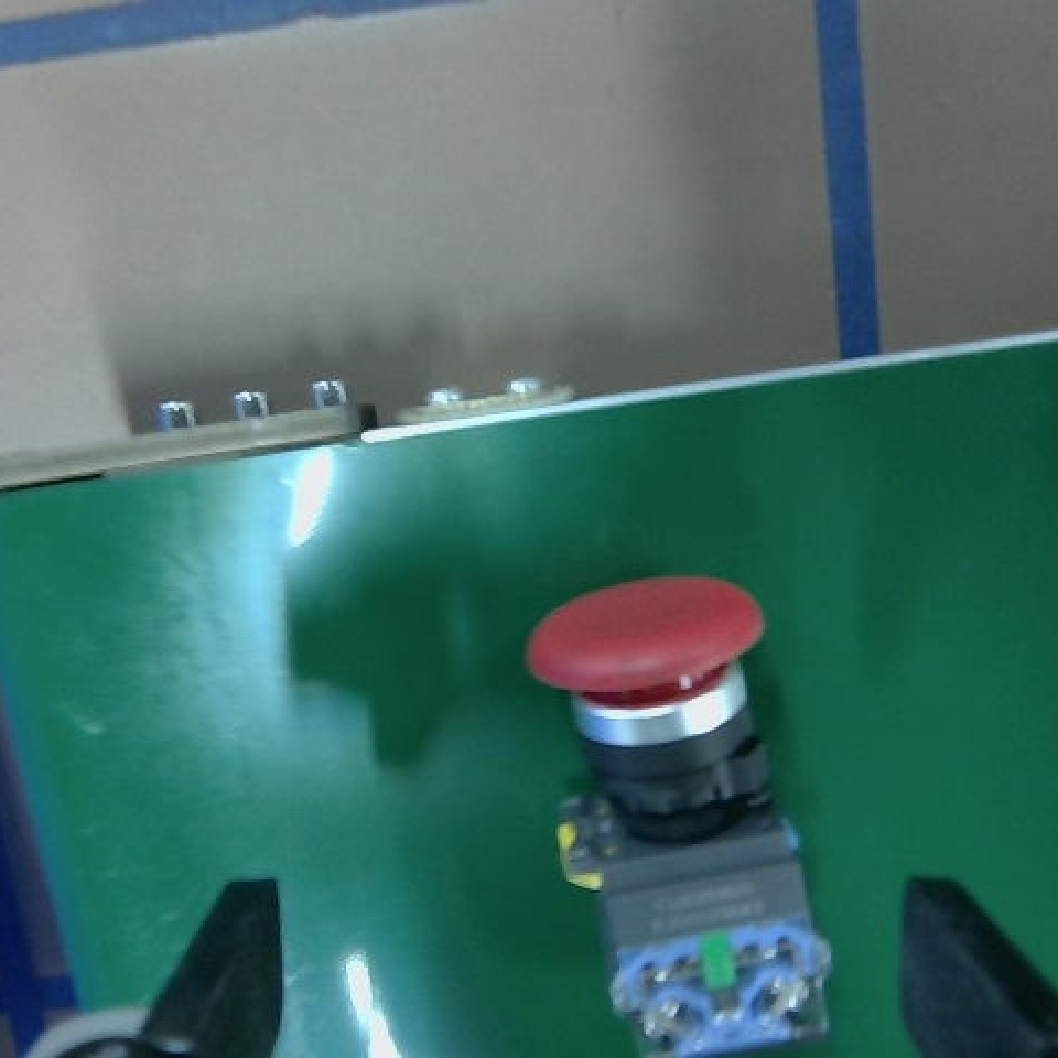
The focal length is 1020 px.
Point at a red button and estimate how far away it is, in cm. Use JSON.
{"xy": [640, 633], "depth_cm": 17.8}
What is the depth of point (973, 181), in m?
0.243
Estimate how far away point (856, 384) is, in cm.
18.3
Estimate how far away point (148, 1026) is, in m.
0.110
